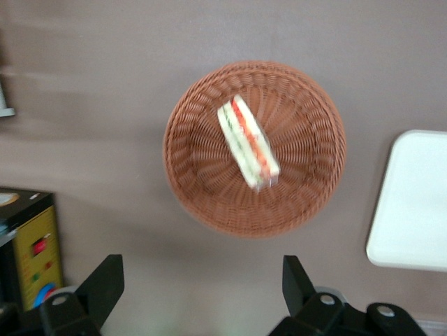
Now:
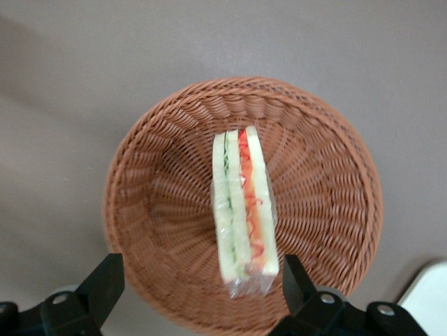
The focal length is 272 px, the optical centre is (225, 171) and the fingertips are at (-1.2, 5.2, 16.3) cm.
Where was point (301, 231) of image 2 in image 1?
[297, 149]
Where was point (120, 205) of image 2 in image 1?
[178, 175]
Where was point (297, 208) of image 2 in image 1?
[288, 136]
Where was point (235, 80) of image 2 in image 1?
[215, 72]
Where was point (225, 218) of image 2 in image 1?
[239, 154]
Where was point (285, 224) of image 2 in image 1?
[284, 148]
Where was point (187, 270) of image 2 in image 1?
[234, 203]
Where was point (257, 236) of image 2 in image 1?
[261, 156]
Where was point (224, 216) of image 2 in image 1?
[239, 153]
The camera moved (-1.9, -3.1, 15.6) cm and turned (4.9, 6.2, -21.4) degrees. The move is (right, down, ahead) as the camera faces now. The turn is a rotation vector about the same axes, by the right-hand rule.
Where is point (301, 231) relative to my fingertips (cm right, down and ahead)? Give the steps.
Same point in image 1: (297, 149)
Lens distortion: small
Without the rotation = (297, 149) rotated by (-4.9, -6.2, 21.4) degrees = (266, 194)
Parallax in y = 194 - 231 = -37 px
Pixels from centre = 194 - 171 = 23 px
Depth = (focal length * move down - pixels from centre * move ahead) / parallax = (272 * (-3.1) - 23 * 15.6) / (-37) = (-843.2 - 358.8) / (-37) = -1202 / (-37) = 32.5 cm
Right of the camera = (x - centre x) * depth / focal length = (301 - 225) * 32.5 / 272 = 9.1 cm
Down from the camera = (y - centre y) * depth / focal length = (231 - 171) * 32.5 / 272 = 7.2 cm
Offset = (right, down, depth) - fingertips = (9.1, 7.2, 32.5) - (-1.2, 5.2, 16.3) = (10.3, 2.0, 16.2) cm
If I closed now, would that point be between the fingertips? no
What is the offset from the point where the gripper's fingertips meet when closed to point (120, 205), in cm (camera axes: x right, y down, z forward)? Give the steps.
Same point in image 1: (178, 175)
Lens distortion: small
Without the rotation = (178, 175) rotated by (-4.9, -6.2, 21.4) degrees = (145, 175)
Parallax in y = 175 - 205 = -30 px
Pixels from centre = 175 - 171 = 4 px
Depth = (focal length * move down - pixels from centre * move ahead) / parallax = (272 * (-3.1) - 4 * 15.6) / (-30) = (-843.2 - 62.4) / (-30) = -905.6 / (-30) = 30.2 cm
Right of the camera = (x - centre x) * depth / focal length = (120 - 225) * 30.2 / 272 = -11.7 cm
Down from the camera = (y - centre y) * depth / focal length = (205 - 171) * 30.2 / 272 = 3.8 cm
Offset = (right, down, depth) - fingertips = (-11.7, 3.8, 30.2) - (-1.2, 5.2, 16.3) = (-10.5, -1.4, 13.9) cm
If I closed now, would that point be between the fingertips? no
